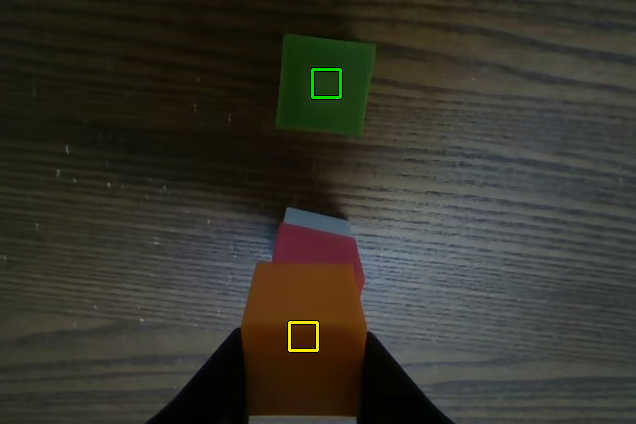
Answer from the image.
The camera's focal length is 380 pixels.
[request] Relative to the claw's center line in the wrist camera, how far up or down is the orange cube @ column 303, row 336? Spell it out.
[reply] up fifteen millimetres
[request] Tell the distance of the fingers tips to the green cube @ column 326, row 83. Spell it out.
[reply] seventy-four millimetres
